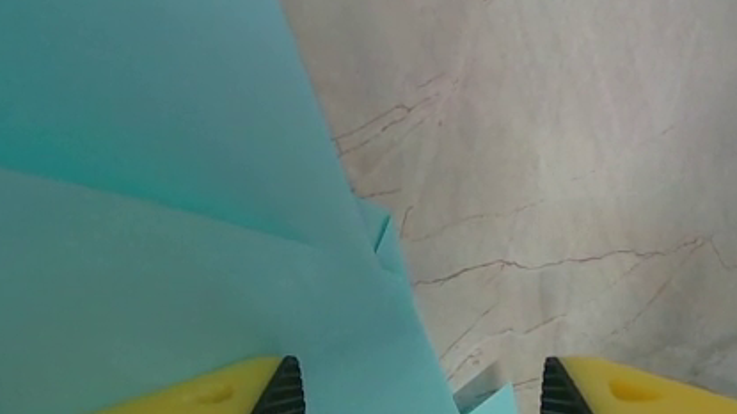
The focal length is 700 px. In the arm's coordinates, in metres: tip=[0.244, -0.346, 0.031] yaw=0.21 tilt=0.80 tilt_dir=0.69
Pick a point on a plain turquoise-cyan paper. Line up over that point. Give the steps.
Plain turquoise-cyan paper: pixel (110, 214)
Spot straight below the gripper: (360, 360)
Gap right in the image ≈ -0.034 m
Gap up in the image ≈ 0.028 m
Image right, in the arm's axes = (cos(yaw), sin(yaw)) = (cos(0.21), sin(0.21)) = (0.978, 0.208)
Image up, in the arm's axes = (-sin(yaw), cos(yaw)) = (-0.208, 0.978)
Move = gap right × image right + gap up × image up = -0.034 × (0.978, 0.208) + 0.028 × (-0.208, 0.978) = (-0.039, 0.020) m
Goal = tip + move = (0.244, -0.346) + (-0.039, 0.020) = (0.205, -0.326) m
Length of the move = √((-0.039)² + 0.020²) = 0.044 m
Lined up before moving (within 0.02 m)? 0.044 ≥ 0.02, so no
